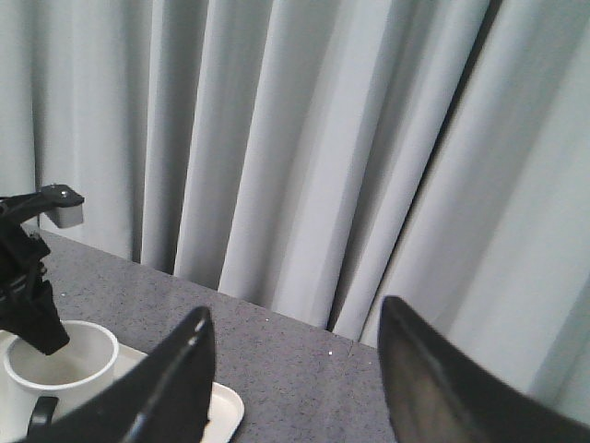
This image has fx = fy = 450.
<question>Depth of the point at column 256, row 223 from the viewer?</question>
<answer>70cm</answer>
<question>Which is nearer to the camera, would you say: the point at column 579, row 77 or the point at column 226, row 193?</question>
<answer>the point at column 579, row 77</answer>
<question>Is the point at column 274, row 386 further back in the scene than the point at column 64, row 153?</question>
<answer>no</answer>
